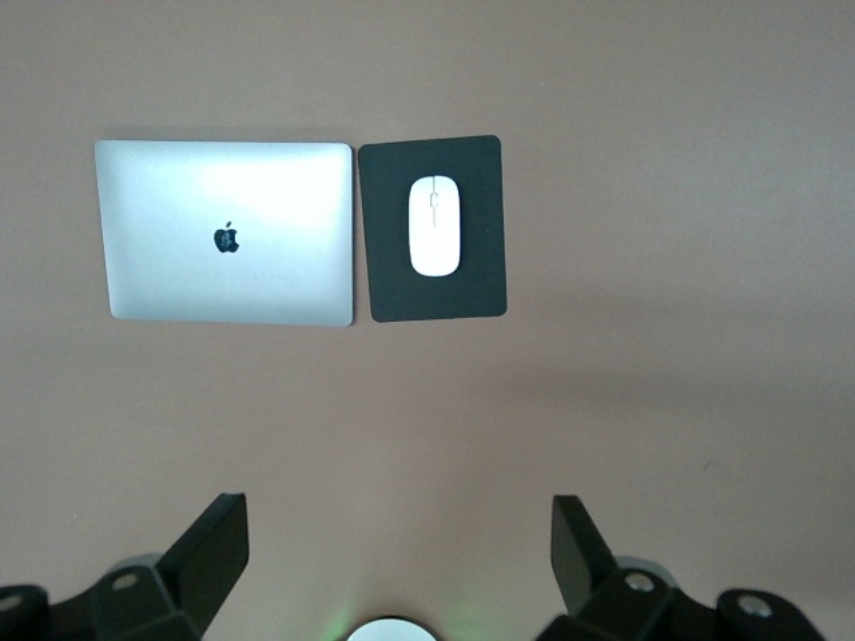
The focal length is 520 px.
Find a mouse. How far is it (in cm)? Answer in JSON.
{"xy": [434, 196], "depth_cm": 58.6}
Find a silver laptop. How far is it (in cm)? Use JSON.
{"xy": [227, 233], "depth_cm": 61.5}
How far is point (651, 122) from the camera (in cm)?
57.6
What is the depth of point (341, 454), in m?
0.671
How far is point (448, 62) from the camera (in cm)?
57.3
